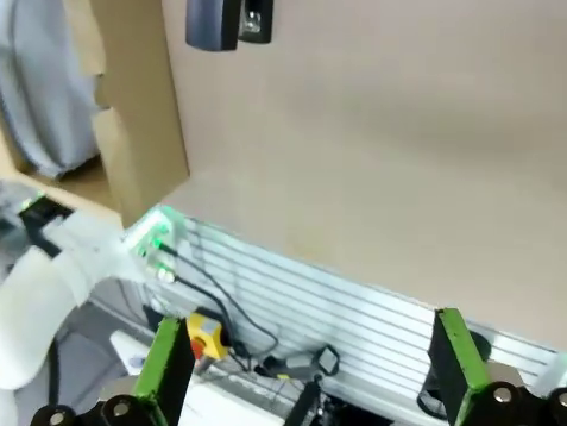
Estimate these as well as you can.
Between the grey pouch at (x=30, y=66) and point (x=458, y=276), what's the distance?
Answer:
Around 15.5 inches.
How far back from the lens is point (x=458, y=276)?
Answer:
Around 12.3 inches.
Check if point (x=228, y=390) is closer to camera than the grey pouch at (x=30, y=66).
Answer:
No.
